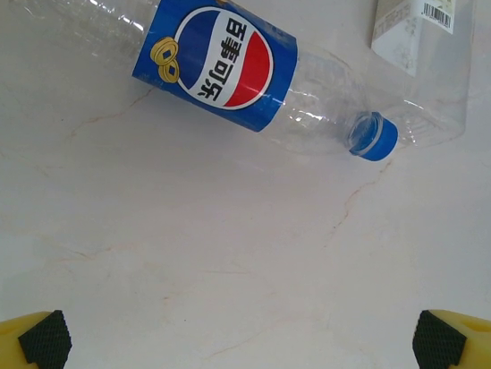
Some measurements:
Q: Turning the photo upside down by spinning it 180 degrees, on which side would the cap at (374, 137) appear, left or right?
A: left
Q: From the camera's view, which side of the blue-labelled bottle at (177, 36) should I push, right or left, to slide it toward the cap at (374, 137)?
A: left
